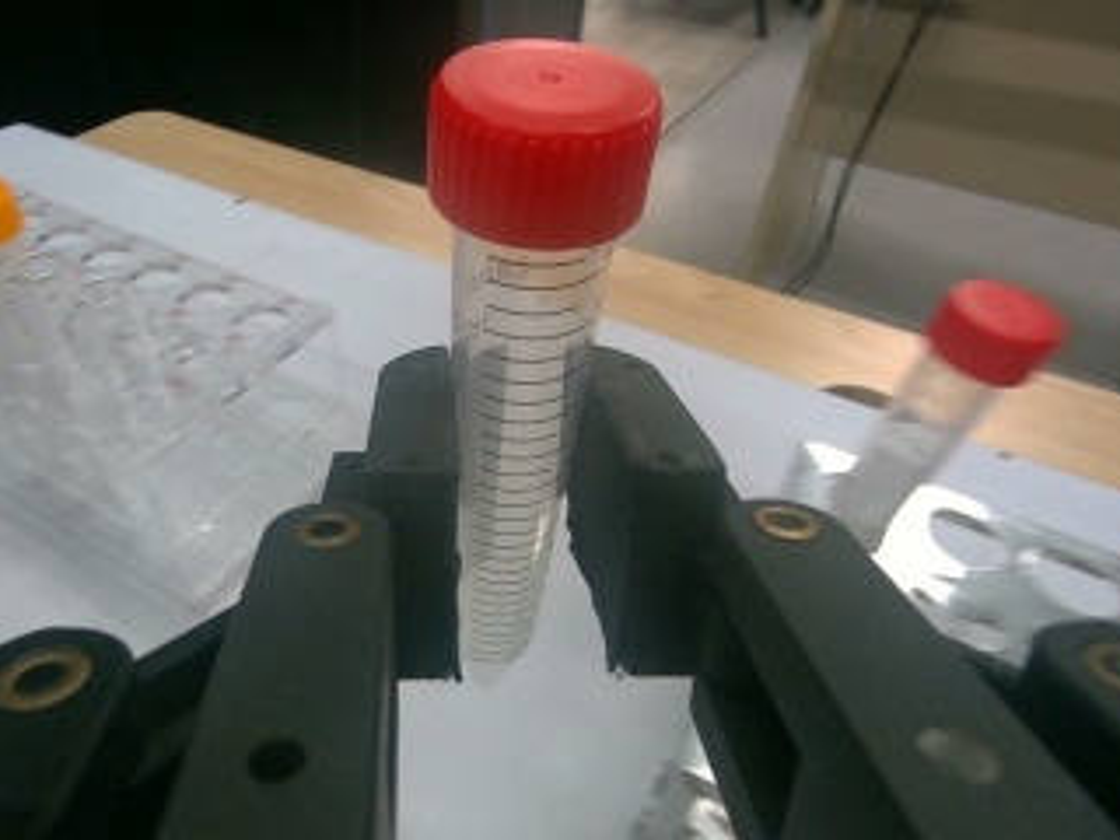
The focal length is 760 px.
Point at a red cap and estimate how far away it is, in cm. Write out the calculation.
Position in the image: (544, 110)
Endpoints: (428, 143), (656, 143)
Size in pixels = 656 − 428 = 228 px
Real size ≈ 1.8 cm
Distance from the camera = focal length × real size ÷ size in pixels = 760 × 1.8 ÷ 228 = 6.0 cm
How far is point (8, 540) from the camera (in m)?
0.26
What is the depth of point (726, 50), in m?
2.85
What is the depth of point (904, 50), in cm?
115.1
